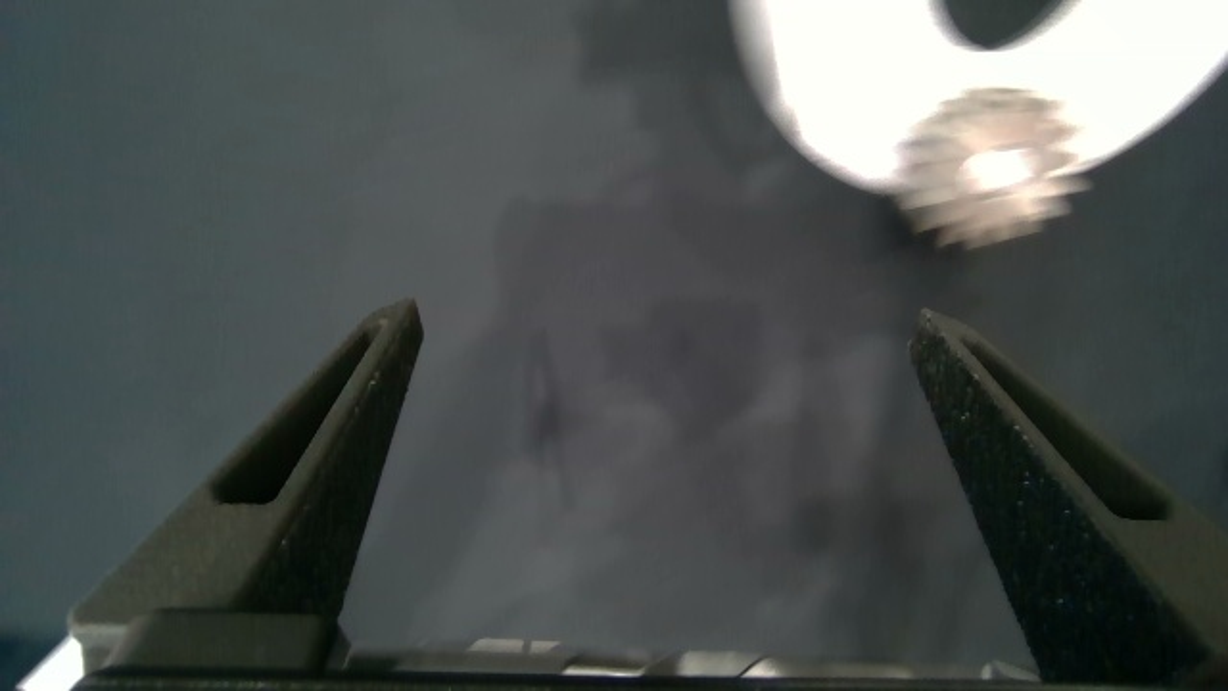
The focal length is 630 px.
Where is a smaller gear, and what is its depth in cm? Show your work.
Pixel: (991, 183)
Opposite edges: (905, 185), (1061, 147)
Size in pixels = √((1061 - 905)² + (185 - 147)²) = 161 px
Real size ≈ 4.9 cm
Depth = focal length · real size / size in pixels = 630 · 4.9 / 161 = 19.2 cm
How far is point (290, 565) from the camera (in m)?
0.072
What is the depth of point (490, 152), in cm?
22.0
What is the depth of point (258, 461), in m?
0.082
